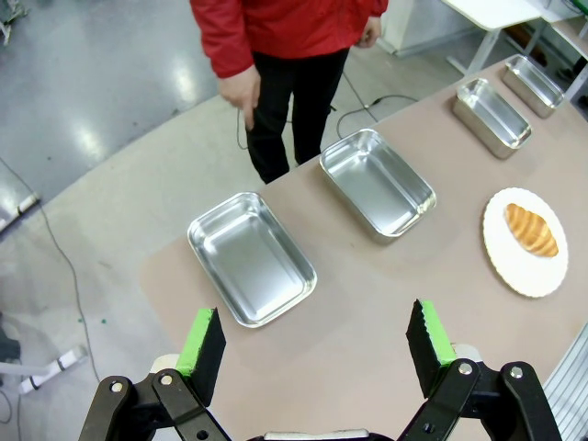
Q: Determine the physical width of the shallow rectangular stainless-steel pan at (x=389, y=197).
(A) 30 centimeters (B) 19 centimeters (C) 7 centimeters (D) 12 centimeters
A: (B)
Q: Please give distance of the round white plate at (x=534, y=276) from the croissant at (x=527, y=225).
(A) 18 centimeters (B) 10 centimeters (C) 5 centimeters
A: (B)
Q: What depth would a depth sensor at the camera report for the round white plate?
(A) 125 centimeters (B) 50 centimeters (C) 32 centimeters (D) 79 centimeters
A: (B)
